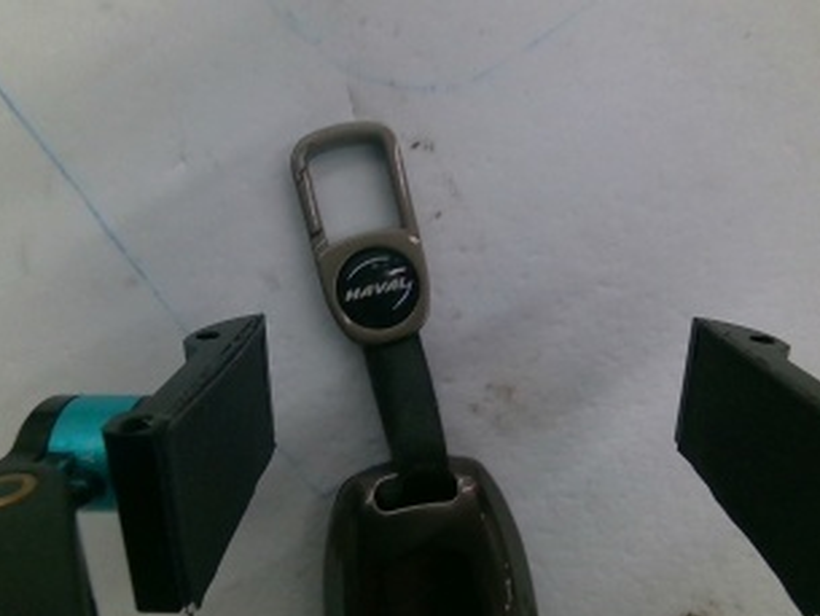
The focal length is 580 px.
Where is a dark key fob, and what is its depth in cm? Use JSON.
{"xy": [428, 566], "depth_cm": 10.5}
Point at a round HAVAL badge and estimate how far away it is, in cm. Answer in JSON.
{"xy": [377, 289], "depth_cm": 11.1}
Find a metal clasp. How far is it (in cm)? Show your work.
Location: (348, 189)
Edge pixels: (337, 125), (390, 339)
Size in pixels = √((390 − 337)² + (339 − 125)²) = 220 px
Actual size ≈ 4.3 cm
Distance = focal length × actual size ÷ size in pixels = 580 × 4.3 ÷ 220 = 11.3 cm
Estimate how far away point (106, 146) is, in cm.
11.3
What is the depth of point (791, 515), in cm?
7.0
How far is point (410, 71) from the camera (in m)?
0.119
